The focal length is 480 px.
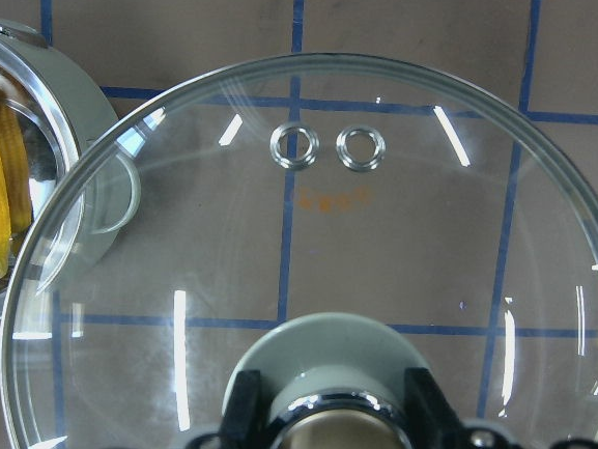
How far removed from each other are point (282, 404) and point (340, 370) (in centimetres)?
2.2

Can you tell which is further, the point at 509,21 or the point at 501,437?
the point at 509,21

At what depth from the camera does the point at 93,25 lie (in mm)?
459

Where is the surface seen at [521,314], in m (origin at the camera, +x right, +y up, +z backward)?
(0.212, -0.086, -0.456)

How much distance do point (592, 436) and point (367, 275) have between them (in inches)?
12.98

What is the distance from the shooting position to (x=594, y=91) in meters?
0.495

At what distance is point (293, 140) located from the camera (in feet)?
0.881

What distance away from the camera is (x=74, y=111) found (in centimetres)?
36.0

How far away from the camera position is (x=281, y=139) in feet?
0.804

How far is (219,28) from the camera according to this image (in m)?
0.465

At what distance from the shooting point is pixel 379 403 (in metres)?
0.131

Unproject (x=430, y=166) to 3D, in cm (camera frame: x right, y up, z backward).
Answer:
(10.7, 4.7, -39.0)

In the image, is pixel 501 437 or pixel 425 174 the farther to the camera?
pixel 425 174

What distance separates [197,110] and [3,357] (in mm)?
116

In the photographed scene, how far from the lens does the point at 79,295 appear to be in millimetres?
200

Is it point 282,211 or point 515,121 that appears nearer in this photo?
point 515,121

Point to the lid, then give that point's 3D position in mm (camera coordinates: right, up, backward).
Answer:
[325, 240], at (28, -16, -502)

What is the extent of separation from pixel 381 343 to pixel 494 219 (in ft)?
1.295
